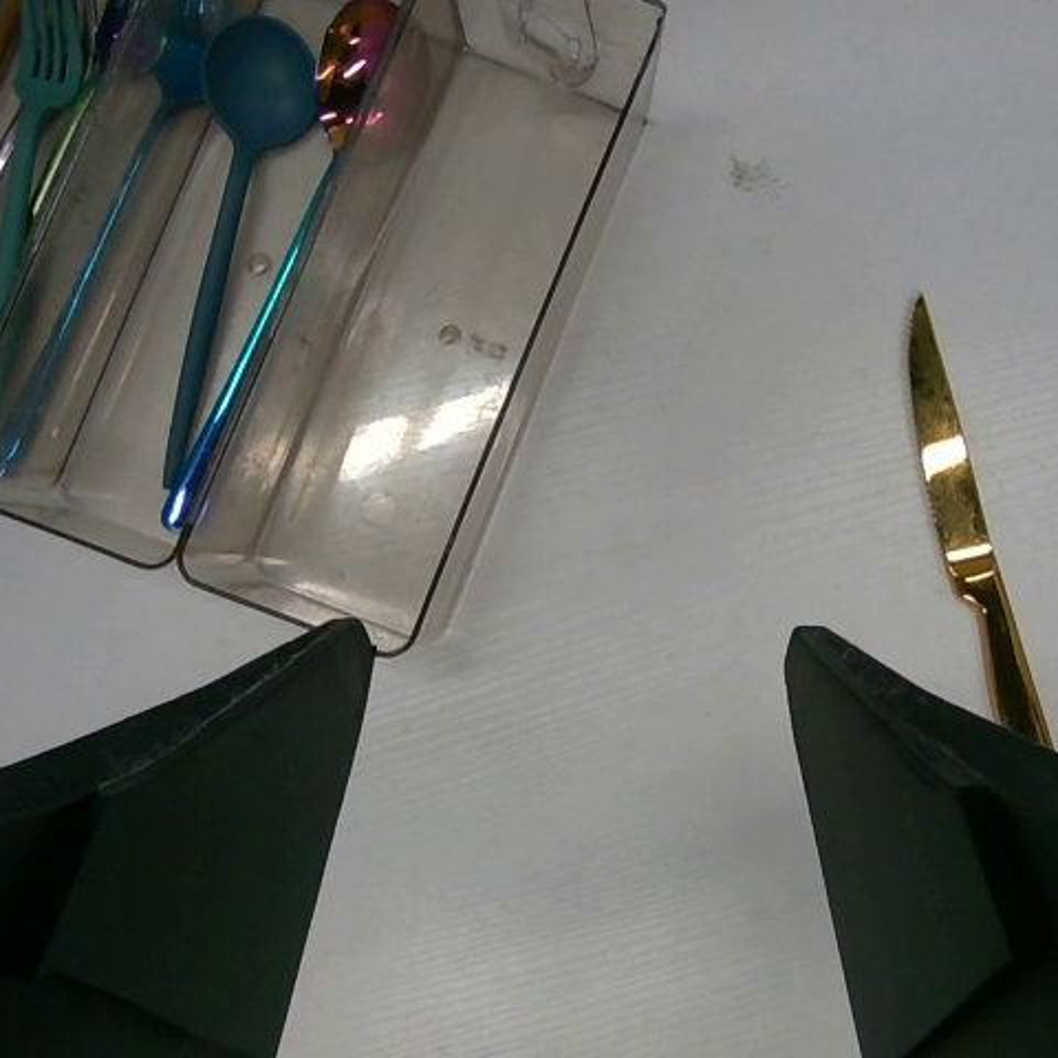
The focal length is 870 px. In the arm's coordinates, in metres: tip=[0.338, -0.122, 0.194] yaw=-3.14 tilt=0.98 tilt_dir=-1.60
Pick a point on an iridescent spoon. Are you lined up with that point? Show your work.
Iridescent spoon: pixel (355, 42)
Spot straight below the gripper: (568, 633)
Gap right in the picture ≈ -0.080 m
Gap up in the picture ≈ 0.212 m
Picture right, in the arm's axes = (cos(yaw), sin(yaw)) = (cos(-3.14), sin(-3.14)) = (-1.000, -0.002)
Picture up, in the arm's axes = (-sin(yaw), cos(yaw)) = (0.002, -1.000)
Move = gap right × picture right + gap up × picture up = -0.080 × (-1.000, -0.002) + 0.212 × (0.002, -1.000) = (0.080, -0.212) m
Goal = tip + move = (0.338, -0.122) + (0.080, -0.212) = (0.418, -0.334) m
Length of the move = √(0.080² + (-0.212)²) = 0.227 m
Lined up (within 0.02 m)? 0.227 ≥ 0.02, so no
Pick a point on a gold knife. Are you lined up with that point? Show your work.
Gold knife: pixel (957, 508)
Spot straight below the gripper: (568, 633)
Gap right in the picture ≈ 0.148 m
Gap up in the picture ≈ 0.049 m
Picture right, in the arm's axes = (cos(yaw), sin(yaw)) = (cos(-3.14), sin(-3.14)) = (-1.000, -0.002)
Picture up, in the arm's axes = (-sin(yaw), cos(yaw)) = (0.002, -1.000)
Move = gap right × picture right + gap up × picture up = 0.148 × (-1.000, -0.002) + 0.049 × (0.002, -1.000) = (-0.148, -0.049) m
Goal = tip + move = (0.338, -0.122) + (-0.148, -0.049) = (0.190, -0.171) m
Length of the move = √((-0.148)² + (-0.049)²) = 0.156 m
Lined up (within 0.02 m)? 0.156 ≥ 0.02, so no
